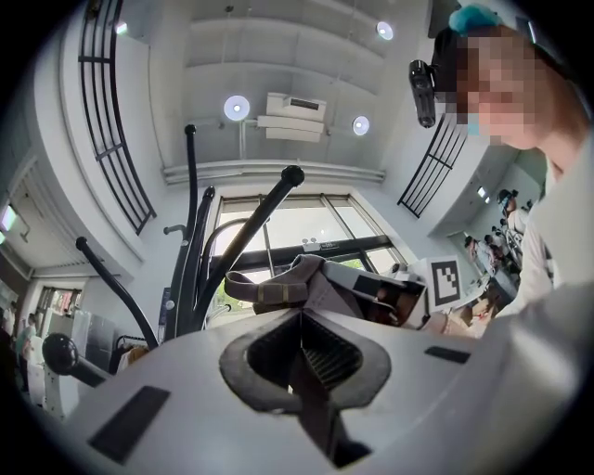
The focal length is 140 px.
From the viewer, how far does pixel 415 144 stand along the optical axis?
277.1 cm

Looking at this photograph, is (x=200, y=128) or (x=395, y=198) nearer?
(x=200, y=128)

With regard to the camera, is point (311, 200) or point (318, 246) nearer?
point (318, 246)

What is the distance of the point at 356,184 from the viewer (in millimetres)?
3968

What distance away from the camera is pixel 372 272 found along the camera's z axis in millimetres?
2228

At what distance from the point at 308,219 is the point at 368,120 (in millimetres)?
3699

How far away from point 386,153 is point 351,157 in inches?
48.11

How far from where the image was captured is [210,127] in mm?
2615

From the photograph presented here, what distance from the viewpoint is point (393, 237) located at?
2.766m

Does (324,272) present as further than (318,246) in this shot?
No

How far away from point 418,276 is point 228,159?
4.332 metres

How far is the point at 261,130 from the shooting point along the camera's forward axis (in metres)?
2.895

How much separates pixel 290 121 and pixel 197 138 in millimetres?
2425

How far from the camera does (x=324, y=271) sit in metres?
0.176

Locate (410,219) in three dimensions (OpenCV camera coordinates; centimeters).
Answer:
(302.4, -52.1, 320.2)

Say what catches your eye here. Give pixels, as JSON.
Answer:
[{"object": "back strap", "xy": [264, 293]}]

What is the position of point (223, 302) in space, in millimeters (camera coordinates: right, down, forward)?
(-989, 843, 1613)

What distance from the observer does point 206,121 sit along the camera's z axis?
2.498 metres
